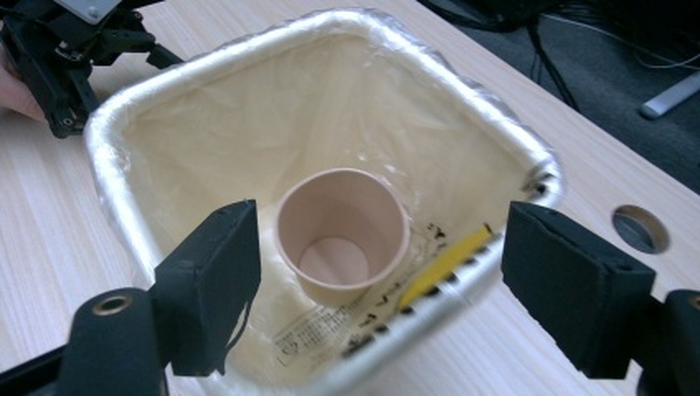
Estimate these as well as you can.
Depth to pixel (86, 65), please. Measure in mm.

Depth: 288 millimetres.

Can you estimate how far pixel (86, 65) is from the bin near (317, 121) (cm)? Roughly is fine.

Approximately 20 centimetres.

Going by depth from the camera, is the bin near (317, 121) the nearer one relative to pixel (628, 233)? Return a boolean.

true

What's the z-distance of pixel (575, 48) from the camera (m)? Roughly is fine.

1.58 metres, roughly.

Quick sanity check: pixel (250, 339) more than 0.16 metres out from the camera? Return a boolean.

true

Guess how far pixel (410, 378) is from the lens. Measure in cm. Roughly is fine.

Somewhere near 24 centimetres.

